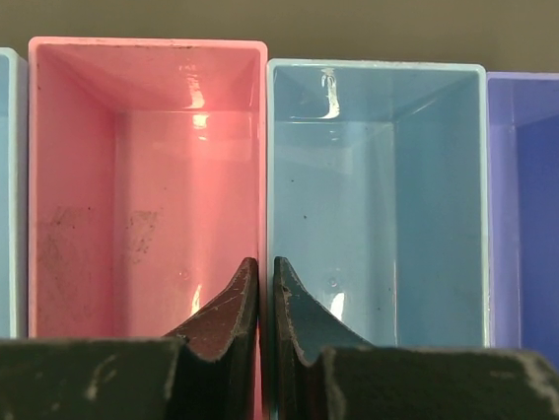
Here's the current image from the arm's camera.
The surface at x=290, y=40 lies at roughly 0.20m from the camera.
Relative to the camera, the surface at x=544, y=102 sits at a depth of 0.18m.
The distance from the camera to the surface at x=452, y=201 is 0.16m.
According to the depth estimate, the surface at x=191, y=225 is 0.19m from the camera.
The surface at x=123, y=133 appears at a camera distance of 0.19m.
